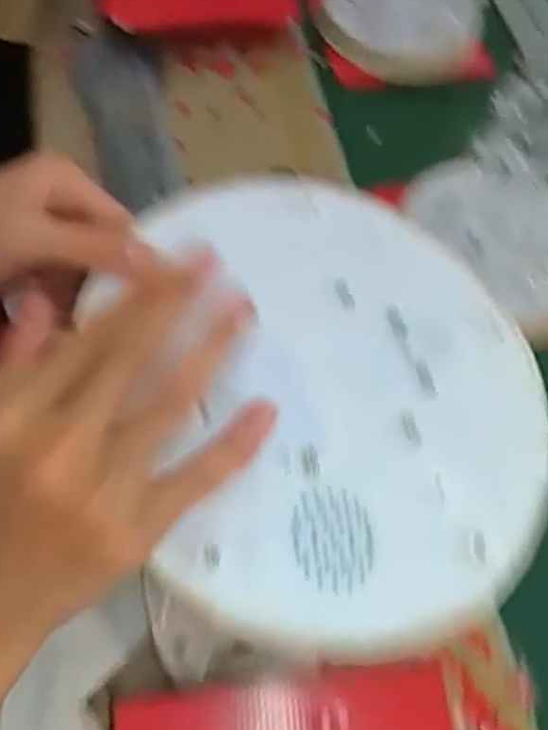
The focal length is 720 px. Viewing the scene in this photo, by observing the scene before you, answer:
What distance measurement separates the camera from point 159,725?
502 millimetres

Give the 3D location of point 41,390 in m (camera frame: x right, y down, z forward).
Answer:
(-0.079, 0.008, 0.248)

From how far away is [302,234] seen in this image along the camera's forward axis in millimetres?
347

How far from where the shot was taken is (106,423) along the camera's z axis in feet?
0.78

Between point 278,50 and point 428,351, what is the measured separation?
659 mm

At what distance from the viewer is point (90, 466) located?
23.4 centimetres

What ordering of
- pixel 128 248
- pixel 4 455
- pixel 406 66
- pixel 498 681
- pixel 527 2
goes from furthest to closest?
pixel 527 2 > pixel 406 66 > pixel 498 681 > pixel 128 248 > pixel 4 455

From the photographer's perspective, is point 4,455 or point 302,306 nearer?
point 4,455

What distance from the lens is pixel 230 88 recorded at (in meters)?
0.85

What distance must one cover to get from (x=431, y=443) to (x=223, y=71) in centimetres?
68.3

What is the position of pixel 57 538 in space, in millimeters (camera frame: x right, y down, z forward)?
(-70, 55, 240)

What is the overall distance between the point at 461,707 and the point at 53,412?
45.5 cm

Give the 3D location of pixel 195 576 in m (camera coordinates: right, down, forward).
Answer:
(-0.028, 0.075, 0.268)

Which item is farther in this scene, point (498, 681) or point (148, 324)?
point (498, 681)

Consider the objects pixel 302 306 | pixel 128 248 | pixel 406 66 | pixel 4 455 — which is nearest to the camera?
pixel 4 455

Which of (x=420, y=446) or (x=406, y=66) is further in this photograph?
(x=406, y=66)

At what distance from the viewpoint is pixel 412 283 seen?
34.2 centimetres

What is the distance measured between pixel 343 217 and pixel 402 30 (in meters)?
0.64

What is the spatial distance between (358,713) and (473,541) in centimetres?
29.2

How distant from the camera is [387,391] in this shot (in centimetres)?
32.3

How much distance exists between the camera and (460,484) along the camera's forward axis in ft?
1.02

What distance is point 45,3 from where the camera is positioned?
0.97 m

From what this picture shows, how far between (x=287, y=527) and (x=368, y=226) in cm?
15.1
